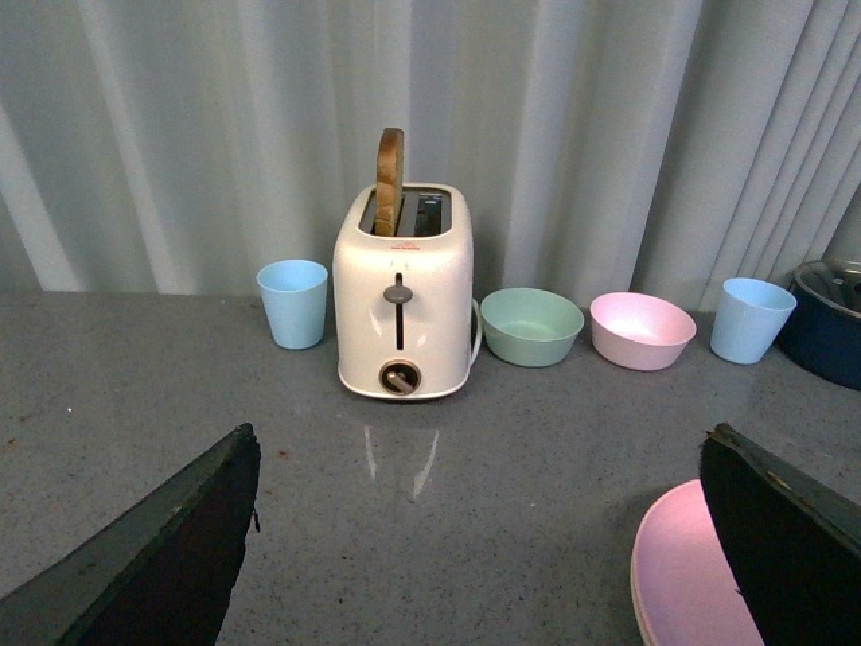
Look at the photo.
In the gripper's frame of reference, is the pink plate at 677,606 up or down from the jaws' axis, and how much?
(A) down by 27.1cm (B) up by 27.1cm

(A)

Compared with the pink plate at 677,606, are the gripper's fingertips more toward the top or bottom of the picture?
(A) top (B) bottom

(A)

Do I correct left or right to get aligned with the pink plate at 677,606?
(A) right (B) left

(A)

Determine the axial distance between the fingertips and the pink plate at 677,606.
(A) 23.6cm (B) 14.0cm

(B)

